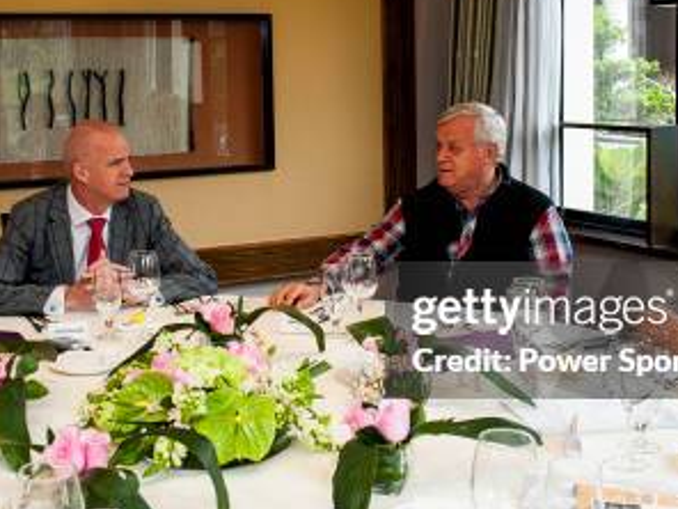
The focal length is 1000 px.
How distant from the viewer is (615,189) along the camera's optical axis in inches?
182

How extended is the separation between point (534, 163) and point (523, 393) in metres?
2.84

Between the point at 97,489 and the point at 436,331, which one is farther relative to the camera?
the point at 436,331

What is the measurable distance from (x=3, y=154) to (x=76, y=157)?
1041mm

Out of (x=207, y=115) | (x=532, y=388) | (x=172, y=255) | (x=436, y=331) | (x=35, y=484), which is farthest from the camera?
(x=207, y=115)

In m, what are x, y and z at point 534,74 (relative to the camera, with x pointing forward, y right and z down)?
(4.55, 0.88, -0.81)

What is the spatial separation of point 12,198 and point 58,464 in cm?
297

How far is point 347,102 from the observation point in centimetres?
489

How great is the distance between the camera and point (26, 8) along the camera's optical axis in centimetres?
404

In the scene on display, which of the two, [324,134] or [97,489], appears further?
[324,134]

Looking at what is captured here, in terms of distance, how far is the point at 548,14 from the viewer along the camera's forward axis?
450 cm

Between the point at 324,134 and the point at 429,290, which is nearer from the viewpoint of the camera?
the point at 429,290

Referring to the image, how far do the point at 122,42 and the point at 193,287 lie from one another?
5.21 feet

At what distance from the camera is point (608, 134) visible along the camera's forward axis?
4.57 metres

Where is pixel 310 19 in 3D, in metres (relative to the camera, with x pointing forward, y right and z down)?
(4.72, -0.14, -1.12)

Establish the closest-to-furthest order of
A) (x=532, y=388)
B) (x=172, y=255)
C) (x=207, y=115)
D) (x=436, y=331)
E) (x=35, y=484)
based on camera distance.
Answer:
1. (x=35, y=484)
2. (x=532, y=388)
3. (x=436, y=331)
4. (x=172, y=255)
5. (x=207, y=115)

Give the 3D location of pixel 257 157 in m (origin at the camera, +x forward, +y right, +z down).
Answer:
(4.71, -0.38, -0.46)

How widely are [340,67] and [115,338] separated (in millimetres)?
2694

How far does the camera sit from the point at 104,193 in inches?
126

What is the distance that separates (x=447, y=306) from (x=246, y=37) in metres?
2.29

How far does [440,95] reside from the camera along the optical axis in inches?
203

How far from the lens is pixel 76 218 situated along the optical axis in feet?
10.7

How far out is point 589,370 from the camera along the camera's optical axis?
83.8 inches
